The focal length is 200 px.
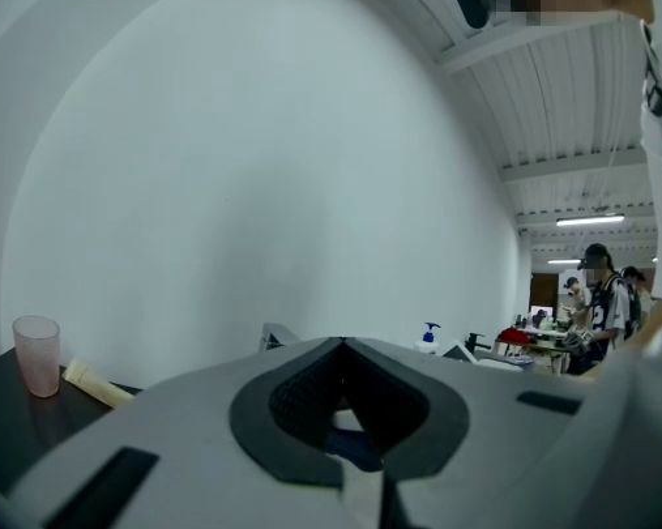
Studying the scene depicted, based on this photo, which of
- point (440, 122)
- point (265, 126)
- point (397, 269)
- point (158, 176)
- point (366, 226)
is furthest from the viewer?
point (440, 122)

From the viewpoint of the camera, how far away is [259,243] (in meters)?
0.373

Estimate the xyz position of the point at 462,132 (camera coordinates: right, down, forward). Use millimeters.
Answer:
(912, -884, 1008)

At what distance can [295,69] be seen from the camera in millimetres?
360

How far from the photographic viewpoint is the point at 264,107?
0.339 metres

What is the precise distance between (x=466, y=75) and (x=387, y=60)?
1068 mm

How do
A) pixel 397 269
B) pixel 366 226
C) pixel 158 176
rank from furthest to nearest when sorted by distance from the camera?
1. pixel 397 269
2. pixel 366 226
3. pixel 158 176

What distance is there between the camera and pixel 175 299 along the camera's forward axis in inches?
11.64

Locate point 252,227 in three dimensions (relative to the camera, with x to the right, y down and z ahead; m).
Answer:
(-0.152, -0.068, 0.362)

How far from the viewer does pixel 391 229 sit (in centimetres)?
58.8

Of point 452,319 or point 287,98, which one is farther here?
point 452,319

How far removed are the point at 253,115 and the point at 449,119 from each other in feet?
3.886

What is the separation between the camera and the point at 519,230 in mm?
2803

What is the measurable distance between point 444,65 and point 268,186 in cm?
159.5

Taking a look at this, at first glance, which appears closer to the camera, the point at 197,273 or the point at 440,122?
the point at 197,273

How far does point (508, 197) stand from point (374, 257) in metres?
2.978

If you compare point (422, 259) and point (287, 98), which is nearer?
point (287, 98)

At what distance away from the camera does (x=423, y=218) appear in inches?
27.48

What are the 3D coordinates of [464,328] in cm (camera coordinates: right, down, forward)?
(80.1, 41.1, 105.3)

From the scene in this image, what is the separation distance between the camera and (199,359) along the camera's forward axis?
0.321 m

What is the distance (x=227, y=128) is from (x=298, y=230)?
0.842 feet

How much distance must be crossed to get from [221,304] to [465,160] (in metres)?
1.458

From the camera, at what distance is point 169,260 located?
0.935 feet
